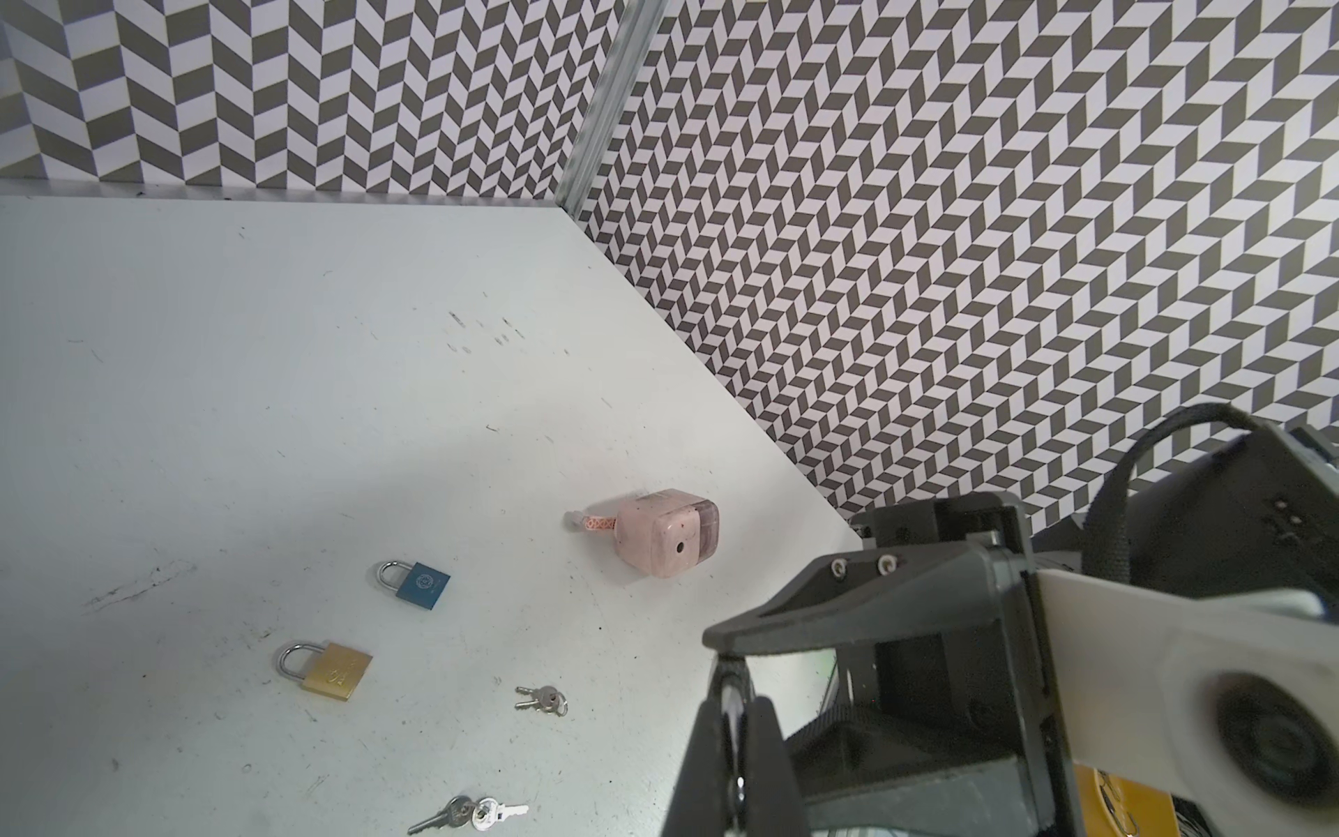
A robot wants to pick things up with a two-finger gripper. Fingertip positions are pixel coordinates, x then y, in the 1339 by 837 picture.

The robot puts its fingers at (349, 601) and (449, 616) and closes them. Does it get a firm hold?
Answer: No

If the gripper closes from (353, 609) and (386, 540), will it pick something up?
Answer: No

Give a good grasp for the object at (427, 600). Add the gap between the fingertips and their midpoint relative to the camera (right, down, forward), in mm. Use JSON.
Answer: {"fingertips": [[383, 573], [456, 599]], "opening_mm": 49, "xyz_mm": [-212, 84, 326]}

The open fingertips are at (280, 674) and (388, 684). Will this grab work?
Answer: Yes

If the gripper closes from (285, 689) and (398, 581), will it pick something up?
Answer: No

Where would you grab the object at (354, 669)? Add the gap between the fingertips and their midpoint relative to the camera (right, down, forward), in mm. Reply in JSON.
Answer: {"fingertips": [[292, 663], [383, 685]], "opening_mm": 48, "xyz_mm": [-229, 119, 276]}

